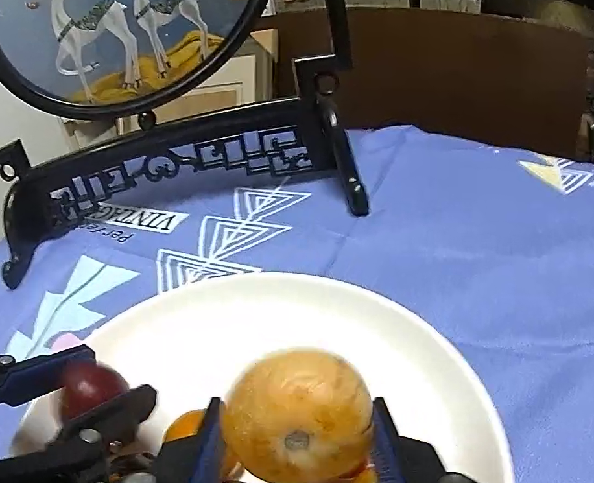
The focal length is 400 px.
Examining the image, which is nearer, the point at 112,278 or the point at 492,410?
the point at 492,410

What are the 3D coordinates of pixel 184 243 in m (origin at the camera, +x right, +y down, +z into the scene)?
(-0.103, 0.000, 0.357)

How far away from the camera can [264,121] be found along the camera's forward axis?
0.38 m

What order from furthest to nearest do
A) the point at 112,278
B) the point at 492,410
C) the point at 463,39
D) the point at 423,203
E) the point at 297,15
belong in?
the point at 297,15 → the point at 463,39 → the point at 423,203 → the point at 112,278 → the point at 492,410

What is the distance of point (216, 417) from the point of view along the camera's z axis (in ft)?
0.32

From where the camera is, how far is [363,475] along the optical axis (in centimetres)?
14.0

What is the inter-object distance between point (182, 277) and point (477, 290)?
0.23 metres

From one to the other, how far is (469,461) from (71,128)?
150.2cm

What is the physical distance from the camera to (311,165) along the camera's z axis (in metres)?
0.42

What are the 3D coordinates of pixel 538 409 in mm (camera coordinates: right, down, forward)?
(135, 87, 177)

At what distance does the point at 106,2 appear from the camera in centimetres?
29.0

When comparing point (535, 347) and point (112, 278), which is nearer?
point (535, 347)

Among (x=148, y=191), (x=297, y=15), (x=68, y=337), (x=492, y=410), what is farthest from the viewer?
(x=297, y=15)

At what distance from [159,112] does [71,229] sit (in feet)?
3.20

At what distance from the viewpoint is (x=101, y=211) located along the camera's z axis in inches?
16.36

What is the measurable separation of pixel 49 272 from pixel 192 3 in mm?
297

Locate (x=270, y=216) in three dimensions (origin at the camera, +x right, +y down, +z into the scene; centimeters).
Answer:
(-2.4, -2.4, 37.5)

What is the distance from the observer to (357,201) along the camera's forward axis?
0.35 m

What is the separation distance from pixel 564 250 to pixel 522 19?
78.9cm

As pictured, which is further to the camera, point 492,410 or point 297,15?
point 297,15

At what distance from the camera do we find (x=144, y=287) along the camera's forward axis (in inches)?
12.23

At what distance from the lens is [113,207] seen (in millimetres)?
417

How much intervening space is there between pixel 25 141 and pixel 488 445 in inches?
56.99
